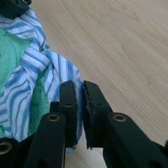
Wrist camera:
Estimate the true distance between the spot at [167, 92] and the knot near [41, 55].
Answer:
around 6.0 inches
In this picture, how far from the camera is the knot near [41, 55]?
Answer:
around 3.7 inches
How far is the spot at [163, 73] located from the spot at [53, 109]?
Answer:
around 6.3 inches
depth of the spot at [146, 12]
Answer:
around 9.0 inches
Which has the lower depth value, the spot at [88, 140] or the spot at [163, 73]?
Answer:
the spot at [88, 140]
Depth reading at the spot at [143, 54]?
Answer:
around 7.9 inches
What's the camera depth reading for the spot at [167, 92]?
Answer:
around 7.2 inches
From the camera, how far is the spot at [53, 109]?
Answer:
around 3.1 inches
